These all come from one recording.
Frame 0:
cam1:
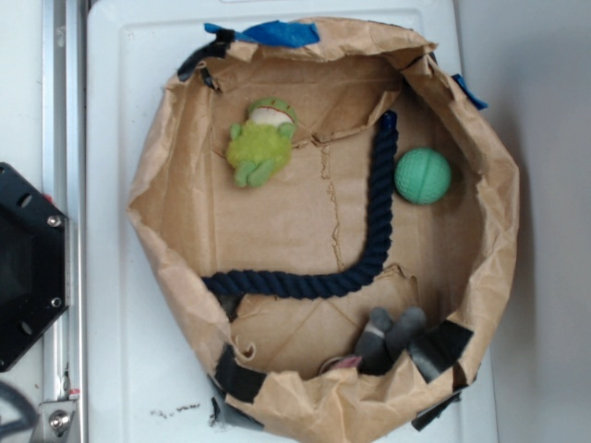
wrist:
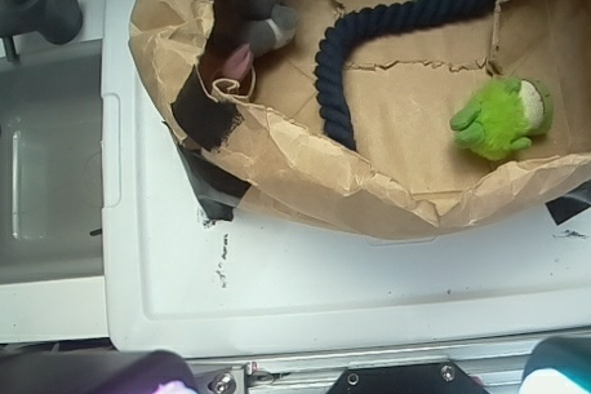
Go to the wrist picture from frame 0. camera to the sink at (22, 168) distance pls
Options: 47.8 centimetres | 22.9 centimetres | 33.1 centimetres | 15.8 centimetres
33.1 centimetres
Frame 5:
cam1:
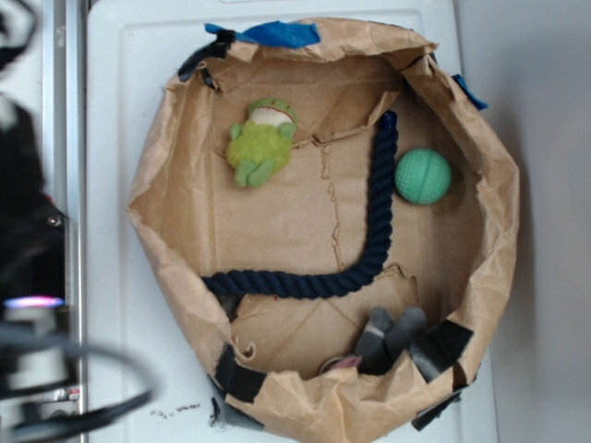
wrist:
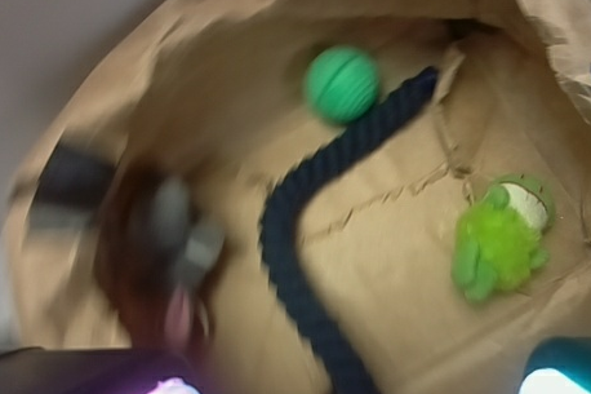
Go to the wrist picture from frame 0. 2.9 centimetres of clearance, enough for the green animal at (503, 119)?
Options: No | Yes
No
